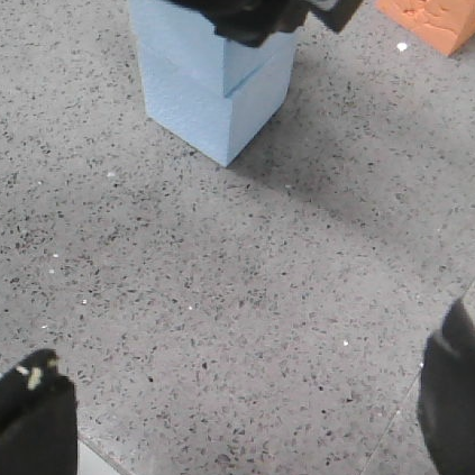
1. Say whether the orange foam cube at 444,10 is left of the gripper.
no
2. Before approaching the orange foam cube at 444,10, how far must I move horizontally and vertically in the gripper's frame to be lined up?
12.1 cm right; 7.9 cm up.
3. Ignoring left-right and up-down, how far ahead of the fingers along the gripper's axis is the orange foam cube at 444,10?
Approx. 26.1 cm.
